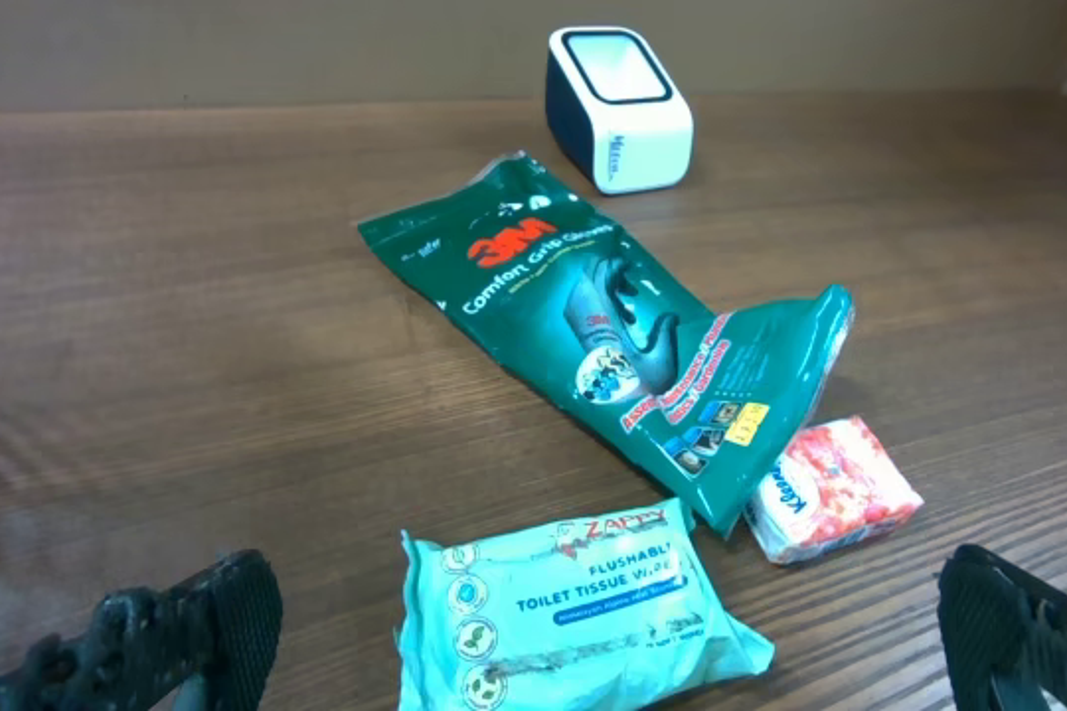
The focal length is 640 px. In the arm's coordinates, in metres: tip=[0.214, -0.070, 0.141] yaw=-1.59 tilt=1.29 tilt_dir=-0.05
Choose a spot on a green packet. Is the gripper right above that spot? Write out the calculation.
Green packet: pixel (686, 382)
Spot straight below the gripper: below the image
Offset right in the image ≈ 0.055 m
Offset up in the image ≈ 0.184 m
Image right, in the arm's axes = (cos(yaw), sin(yaw)) = (cos(-1.59), sin(-1.59)) = (-0.019, -1.000)
Image up, in the arm's axes = (-sin(yaw), cos(yaw)) = (1.000, -0.019)
Move = offset right · image right + offset up · image up = 0.055 · (-0.019, -1.000) + 0.184 · (1.000, -0.019) = (0.183, -0.058) m
Goal = tip + move = (0.214, -0.070) + (0.183, -0.058) = (0.397, -0.128) m
Distance to move = √(0.183² + (-0.058)²) = 0.192 m
Lined up (within 0.02 m)? 0.192 ≥ 0.02, so no
